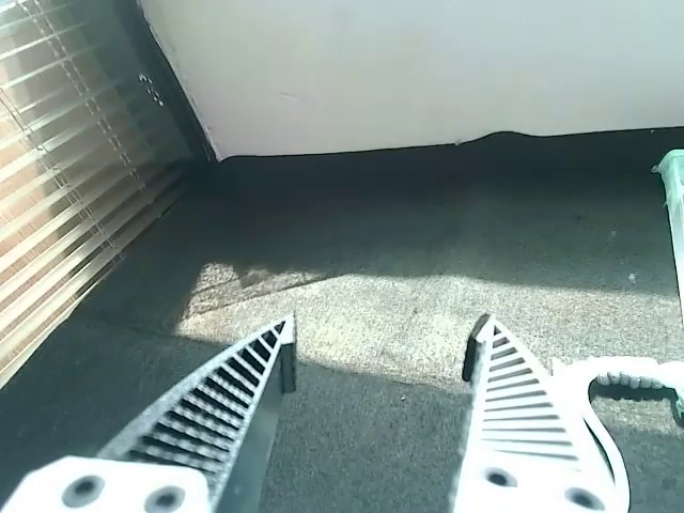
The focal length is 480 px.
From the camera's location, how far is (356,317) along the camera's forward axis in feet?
1.123

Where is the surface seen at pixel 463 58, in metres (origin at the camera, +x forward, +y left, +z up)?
(0.470, -0.128, 0.184)

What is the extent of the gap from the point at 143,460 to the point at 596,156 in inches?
17.39

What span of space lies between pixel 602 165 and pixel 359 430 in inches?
11.84

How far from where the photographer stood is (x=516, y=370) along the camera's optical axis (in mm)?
108

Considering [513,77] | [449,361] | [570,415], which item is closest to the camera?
[570,415]

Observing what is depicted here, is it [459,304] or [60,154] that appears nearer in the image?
[459,304]

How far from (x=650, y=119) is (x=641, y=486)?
34.5 cm

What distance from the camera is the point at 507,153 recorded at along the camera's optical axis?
47.2 centimetres

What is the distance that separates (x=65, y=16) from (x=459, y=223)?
473 mm

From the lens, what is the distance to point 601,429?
0.253m

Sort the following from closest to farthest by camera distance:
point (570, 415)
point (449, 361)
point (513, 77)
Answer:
point (570, 415) → point (449, 361) → point (513, 77)

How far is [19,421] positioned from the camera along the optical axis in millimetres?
374

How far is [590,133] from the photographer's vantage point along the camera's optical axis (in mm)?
454

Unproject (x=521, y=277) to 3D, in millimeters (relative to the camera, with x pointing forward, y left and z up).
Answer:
(333, -130, -19)

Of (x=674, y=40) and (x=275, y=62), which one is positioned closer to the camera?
(x=674, y=40)

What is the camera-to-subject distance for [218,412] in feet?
0.313

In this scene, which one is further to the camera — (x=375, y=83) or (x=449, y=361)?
(x=375, y=83)

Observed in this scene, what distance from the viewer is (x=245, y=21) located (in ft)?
1.781

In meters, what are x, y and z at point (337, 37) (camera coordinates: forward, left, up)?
(0.511, -0.007, 0.222)

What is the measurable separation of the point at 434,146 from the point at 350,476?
0.376 meters

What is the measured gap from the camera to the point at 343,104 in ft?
1.884

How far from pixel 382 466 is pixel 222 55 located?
50.6 cm
